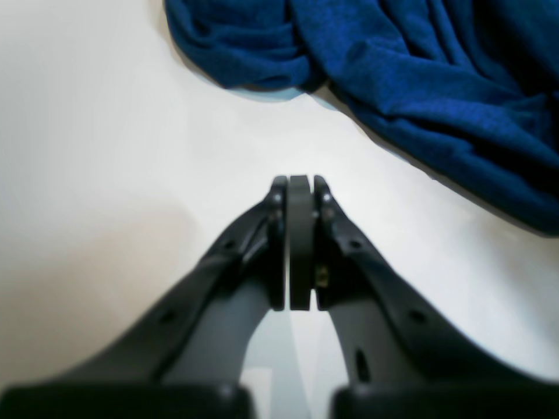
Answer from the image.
The distance between the lens and point (128, 208) is 18cm.
The depth at point (318, 353) is 16cm.
The picture puts point (79, 106) at a depth of 21cm.
Along the depth axis, point (89, 78) lies beyond point (131, 211) by 3cm.
The distance between the lens and point (503, 219) is 18cm.
